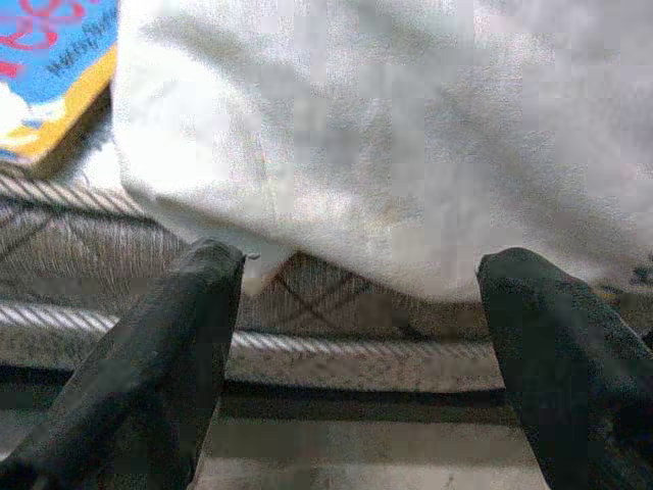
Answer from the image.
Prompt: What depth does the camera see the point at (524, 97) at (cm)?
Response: 11.1 cm

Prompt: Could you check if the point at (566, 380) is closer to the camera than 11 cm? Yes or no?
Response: yes

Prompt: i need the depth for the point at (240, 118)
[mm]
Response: 117 mm

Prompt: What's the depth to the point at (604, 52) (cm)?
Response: 10.7 cm

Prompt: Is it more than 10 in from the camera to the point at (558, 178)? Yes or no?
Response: no

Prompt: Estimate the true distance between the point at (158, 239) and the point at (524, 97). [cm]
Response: 13.1 cm

